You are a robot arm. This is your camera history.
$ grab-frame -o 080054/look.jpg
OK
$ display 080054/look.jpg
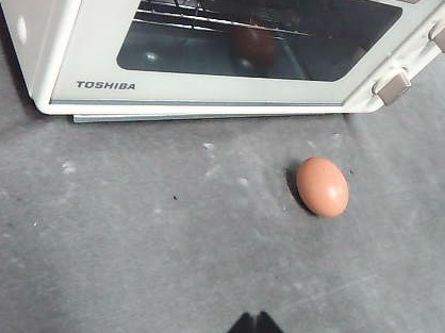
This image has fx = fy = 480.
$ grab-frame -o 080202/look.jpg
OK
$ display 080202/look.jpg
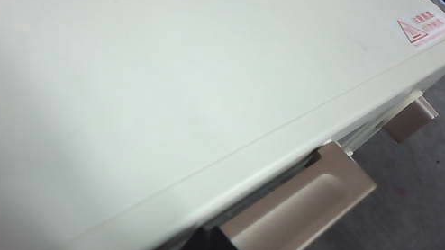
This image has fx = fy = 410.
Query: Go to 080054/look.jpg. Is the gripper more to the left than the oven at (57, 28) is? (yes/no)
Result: no
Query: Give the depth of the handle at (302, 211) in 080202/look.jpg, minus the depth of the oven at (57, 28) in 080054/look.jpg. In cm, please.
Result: -12.1
